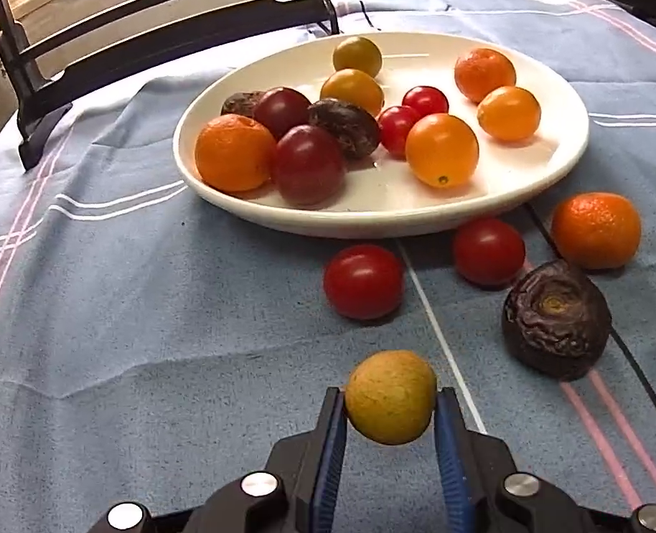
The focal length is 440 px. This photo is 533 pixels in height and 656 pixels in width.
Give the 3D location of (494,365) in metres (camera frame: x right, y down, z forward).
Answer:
(0.063, 0.038, 0.157)

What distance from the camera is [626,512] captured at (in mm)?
104

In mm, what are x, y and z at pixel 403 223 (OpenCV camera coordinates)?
(29, -17, 171)

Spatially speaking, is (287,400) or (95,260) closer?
(287,400)

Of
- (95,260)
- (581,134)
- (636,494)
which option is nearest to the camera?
(636,494)

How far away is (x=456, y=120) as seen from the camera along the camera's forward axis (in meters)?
0.207

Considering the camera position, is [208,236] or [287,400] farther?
[208,236]

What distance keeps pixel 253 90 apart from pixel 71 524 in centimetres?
30.1

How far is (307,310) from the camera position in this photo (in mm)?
190

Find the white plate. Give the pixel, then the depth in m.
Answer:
(568, 148), 0.201 m

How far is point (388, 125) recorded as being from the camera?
23.8cm

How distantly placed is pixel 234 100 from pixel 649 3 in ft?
4.109

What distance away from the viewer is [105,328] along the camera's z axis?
0.199 metres

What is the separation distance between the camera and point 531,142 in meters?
0.242

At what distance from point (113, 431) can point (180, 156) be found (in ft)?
0.488

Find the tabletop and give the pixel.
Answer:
(108, 359)

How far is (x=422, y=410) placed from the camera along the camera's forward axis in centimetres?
10.5

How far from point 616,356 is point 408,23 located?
0.452m

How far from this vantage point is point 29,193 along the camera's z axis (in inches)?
12.64
